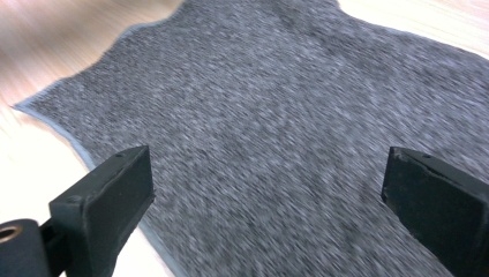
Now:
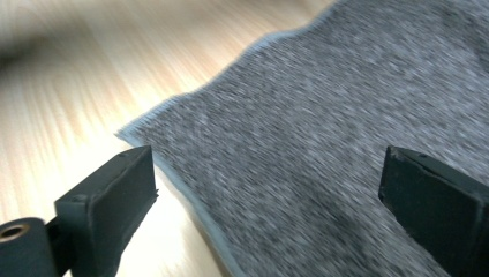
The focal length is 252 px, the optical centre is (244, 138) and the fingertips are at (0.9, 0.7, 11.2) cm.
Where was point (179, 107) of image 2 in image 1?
[64, 84]
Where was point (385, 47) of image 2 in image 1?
[218, 22]
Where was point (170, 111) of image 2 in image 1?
[57, 87]
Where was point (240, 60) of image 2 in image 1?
[112, 46]
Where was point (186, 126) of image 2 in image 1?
[69, 95]
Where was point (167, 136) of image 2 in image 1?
[56, 105]
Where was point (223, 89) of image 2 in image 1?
[97, 67]
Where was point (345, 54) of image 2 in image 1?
[190, 31]
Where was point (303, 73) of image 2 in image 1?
[160, 48]
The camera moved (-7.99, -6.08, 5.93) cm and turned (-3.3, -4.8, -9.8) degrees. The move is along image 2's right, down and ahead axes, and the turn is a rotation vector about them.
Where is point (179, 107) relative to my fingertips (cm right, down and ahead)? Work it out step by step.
Same point in image 1: (64, 84)
Lens distortion: small
Corrected for the turn = (64, 84) rotated by (3.3, 4.8, 9.8) degrees = (104, 45)
Shift in x = 104 - 179 = -75 px
Pixels from centre = 104 - 244 = -140 px
Depth = (focal length · move right - pixels from centre · move ahead) / shift = (252 · (-7.99) - (-140) · 5.93) / (-75) = (-2013.48 - (-830.2)) / (-75) = -1183.28 / (-75) = 15.8 cm
Right of the camera = (x - centre x) · depth / focal length = (179 - 244) · 15.8 / 252 = -4.1 cm
Down from the camera = (y - centre y) · depth / focal length = (107 - 138) · 15.8 / 252 = -1.9 cm
From the fingertips = (right, down, depth) - fingertips = (-4.1, -1.9, 15.8) - (0.9, 0.7, 11.2) = (-5.0, -2.6, 4.6) cm
Is that point where the fingertips would close? no
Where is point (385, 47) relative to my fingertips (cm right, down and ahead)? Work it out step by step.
Same point in image 1: (218, 22)
Lens distortion: small
Corrected for the turn = (218, 22) rotated by (3.3, 4.8, 9.8) degrees = (261, 3)
Shift in x = 261 - 385 = -124 px
Pixels from centre = 261 - 244 = 17 px
Depth = (focal length · move right - pixels from centre · move ahead) / shift = (252 · (-7.99) - 17 · 5.93) / (-124) = (-2013.48 - 100.81) / (-124) = -2114.29 / (-124) = 17.1 cm
Right of the camera ≈ 9.8 cm
Down from the camera ≈ -6.2 cm
From the fingertips = (right, down, depth) - fingertips = (9.8, -6.2, 17.1) - (0.9, 0.7, 11.2) = (8.9, -6.9, 5.9) cm
Is that point where the fingertips would close? no
